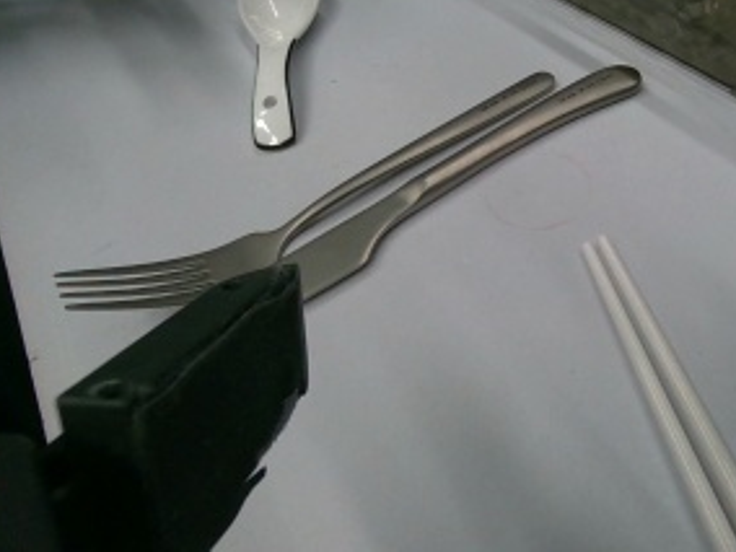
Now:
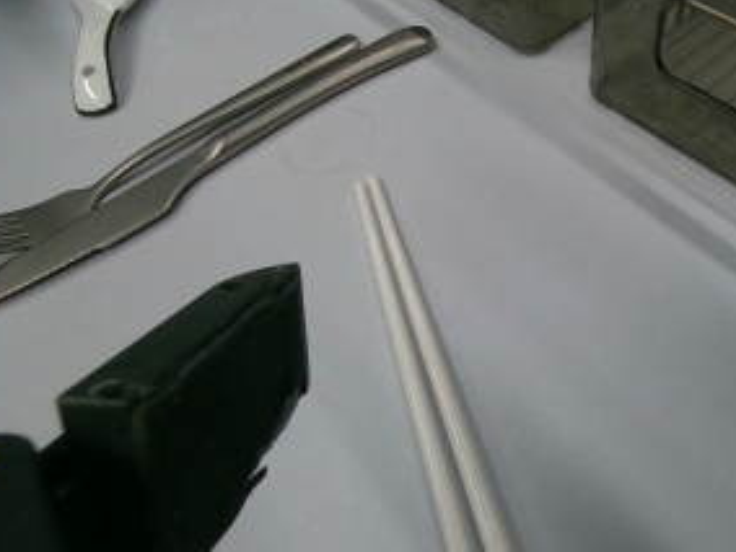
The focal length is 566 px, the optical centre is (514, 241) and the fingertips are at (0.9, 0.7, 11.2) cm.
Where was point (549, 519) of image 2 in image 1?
out of view
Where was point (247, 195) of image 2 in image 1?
[453, 250]
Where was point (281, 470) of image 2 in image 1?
out of view
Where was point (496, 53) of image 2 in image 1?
[714, 98]
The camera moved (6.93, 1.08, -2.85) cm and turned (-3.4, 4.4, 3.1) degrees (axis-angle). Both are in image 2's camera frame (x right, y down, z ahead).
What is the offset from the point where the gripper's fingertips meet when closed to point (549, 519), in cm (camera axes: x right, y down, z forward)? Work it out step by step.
In image 1: out of view, so can't triangulate
Estimated depth ≈ 14.7 cm
Right of the camera = (x − centre x) × depth / focal length = (549 − 514) × 14.7 / 566 = 0.9 cm
Down from the camera = (y − centre y) × depth / focal length = (519 − 241) × 14.7 / 566 = 7.2 cm
Offset = (right, down, depth) − fingertips = (0.9, 7.2, 14.7) − (0.9, 0.7, 11.2) = (0.0, 6.5, 3.5) cm
Between the fingers? no
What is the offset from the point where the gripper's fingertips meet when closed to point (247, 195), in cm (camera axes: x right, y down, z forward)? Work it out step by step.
In image 1: (453, 250)
Lens distortion: small
Without the rotation = (453, 250) rotated by (3.4, -4.4, -3.1) degrees = (408, 221)
Disparity in x = 408 − 247 = 161 px
Pixels from centre = 408 − 514 = -106 px
Depth = (focal length × move right − pixels from centre × move ahead) / disparity = (566 × 6.93 − (-106) × (-2.85)) / 161 = (3922.38 − 302.1) / 161 = 3620.28 / 161 = 22.5 cm
Right of the camera = (x − centre x) × depth / focal length = (247 − 514) × 22.5 / 566 = -10.6 cm
Down from the camera = (y − centre y) × depth / focal length = (195 − 241) × 22.5 / 566 = -1.8 cm
Offset = (right, down, depth) − fingertips = (-10.6, -1.8, 22.5) − (0.9, 0.7, 11.2) = (-11.5, -2.5, 11.3) cm
Between the fingers? no
